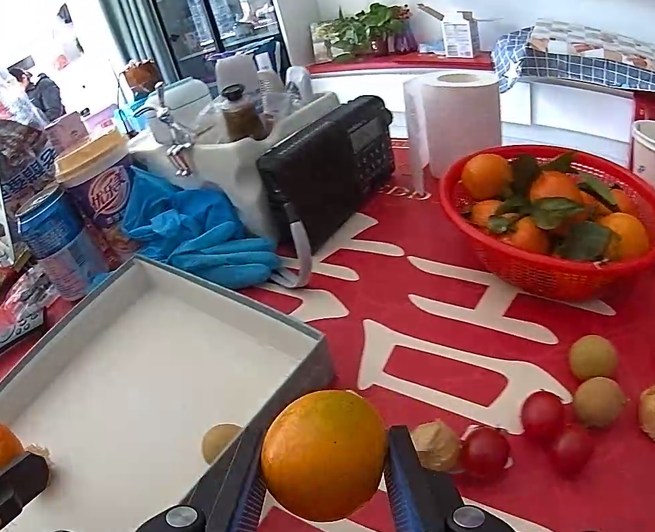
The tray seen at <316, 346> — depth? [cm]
approximately 19.9 cm
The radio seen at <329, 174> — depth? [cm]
approximately 32.0 cm
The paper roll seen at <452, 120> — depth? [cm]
approximately 33.4 cm
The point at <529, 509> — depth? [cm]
approximately 14.2 cm
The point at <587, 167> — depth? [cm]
approximately 28.5 cm
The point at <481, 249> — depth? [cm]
approximately 23.8 cm
